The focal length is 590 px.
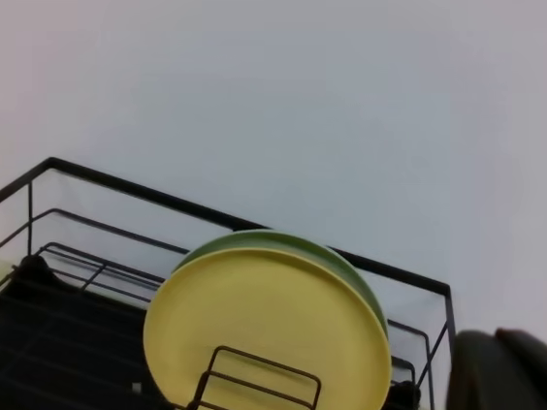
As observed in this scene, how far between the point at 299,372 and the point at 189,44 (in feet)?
0.90

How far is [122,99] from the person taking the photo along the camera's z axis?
1.698 ft

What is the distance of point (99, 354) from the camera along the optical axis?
0.51 metres

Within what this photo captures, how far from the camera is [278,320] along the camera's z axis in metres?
0.43

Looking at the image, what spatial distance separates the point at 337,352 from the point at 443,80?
8.54 inches

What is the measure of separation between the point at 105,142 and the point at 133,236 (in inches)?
3.82

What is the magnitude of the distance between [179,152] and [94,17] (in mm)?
131

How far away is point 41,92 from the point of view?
0.53m

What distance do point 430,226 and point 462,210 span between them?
0.094 ft

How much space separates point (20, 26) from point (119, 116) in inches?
4.38

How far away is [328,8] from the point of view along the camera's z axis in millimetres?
449

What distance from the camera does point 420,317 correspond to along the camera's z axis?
545 millimetres

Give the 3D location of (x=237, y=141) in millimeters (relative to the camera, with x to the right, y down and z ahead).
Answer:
(-31, -55, 510)

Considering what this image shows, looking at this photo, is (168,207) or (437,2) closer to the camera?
(437,2)

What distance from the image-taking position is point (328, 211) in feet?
1.70

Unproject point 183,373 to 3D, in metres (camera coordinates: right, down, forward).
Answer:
(-0.070, 0.133, 0.460)

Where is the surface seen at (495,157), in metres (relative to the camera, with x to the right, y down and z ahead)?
(0.171, -0.037, 0.466)

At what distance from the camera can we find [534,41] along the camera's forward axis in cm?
42.9

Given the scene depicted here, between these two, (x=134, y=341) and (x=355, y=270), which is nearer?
(x=355, y=270)

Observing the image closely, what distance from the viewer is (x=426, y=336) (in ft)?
1.79
